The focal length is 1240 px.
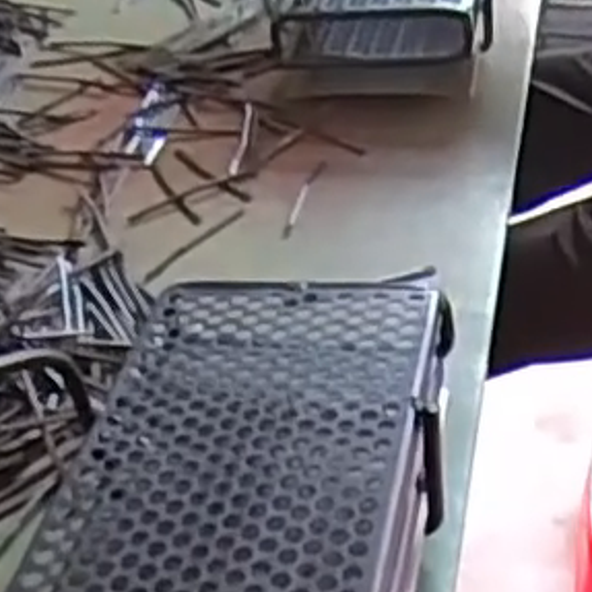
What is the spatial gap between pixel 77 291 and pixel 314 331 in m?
0.229

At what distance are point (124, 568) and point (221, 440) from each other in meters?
0.077

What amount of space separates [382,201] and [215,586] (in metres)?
0.407

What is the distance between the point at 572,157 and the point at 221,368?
736mm

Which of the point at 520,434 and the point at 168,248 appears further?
the point at 520,434

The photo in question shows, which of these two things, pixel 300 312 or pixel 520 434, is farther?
pixel 520 434

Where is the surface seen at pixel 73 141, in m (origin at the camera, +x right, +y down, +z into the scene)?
(-0.172, -0.119, 0.952)

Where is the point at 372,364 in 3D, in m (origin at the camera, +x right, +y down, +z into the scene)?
(0.034, 0.031, 0.560)

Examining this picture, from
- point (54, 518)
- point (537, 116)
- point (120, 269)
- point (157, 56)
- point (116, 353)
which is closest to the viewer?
point (54, 518)

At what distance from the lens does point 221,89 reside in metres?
1.007

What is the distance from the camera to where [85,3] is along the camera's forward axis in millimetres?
1185

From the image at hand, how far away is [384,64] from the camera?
36.82 inches

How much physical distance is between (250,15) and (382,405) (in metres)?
0.682

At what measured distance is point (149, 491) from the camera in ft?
1.680

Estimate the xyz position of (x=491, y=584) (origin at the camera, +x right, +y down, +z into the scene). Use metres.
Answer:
(0.206, 0.304, 1.317)

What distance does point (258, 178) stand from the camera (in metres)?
0.890

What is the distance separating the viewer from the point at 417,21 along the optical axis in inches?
36.23

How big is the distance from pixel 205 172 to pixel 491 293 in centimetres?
25.1

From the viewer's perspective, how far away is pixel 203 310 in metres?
0.620

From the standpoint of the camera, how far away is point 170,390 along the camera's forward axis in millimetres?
566

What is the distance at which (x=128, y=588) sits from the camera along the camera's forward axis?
46.7 cm

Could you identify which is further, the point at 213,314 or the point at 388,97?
the point at 388,97

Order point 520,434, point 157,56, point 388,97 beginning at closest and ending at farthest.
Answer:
point 388,97 < point 157,56 < point 520,434
